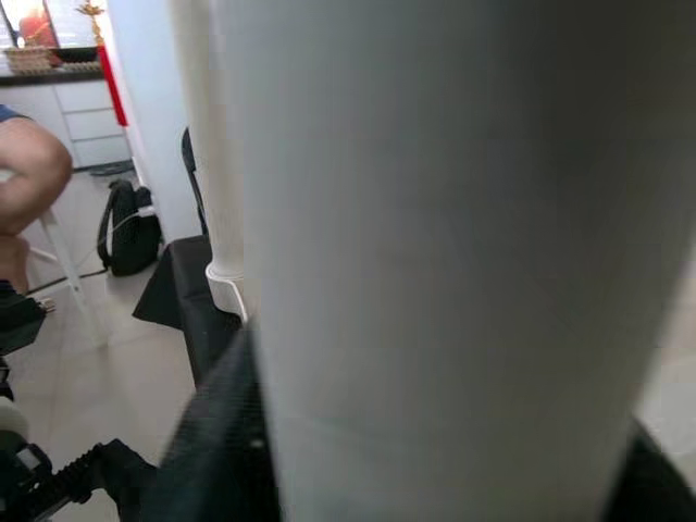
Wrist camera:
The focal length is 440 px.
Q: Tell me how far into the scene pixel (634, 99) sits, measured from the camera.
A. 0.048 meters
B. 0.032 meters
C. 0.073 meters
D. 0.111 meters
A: A.
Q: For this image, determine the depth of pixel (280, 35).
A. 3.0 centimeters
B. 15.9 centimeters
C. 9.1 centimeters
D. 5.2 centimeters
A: D.
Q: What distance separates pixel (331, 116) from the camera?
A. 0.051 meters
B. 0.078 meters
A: A.
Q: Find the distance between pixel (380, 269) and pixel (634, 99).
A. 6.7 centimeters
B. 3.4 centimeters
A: B.
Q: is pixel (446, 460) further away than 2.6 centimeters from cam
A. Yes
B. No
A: A.
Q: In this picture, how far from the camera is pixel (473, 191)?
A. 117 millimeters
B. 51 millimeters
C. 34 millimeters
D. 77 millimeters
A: B.
